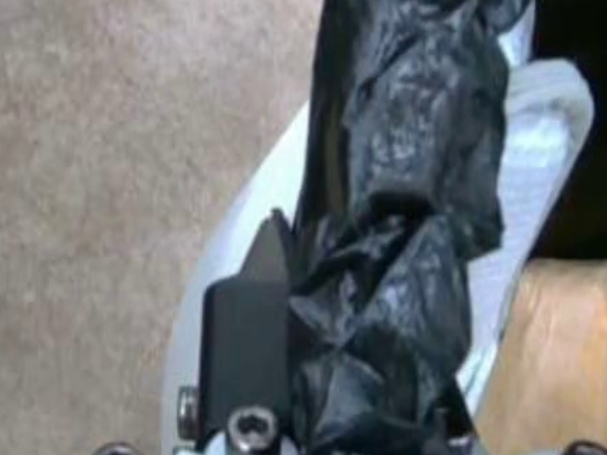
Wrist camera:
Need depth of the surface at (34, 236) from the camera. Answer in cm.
Approx. 48.2 centimetres

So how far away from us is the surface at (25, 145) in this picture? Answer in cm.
Approx. 51.0 centimetres

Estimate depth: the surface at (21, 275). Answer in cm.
Approx. 46.5 centimetres

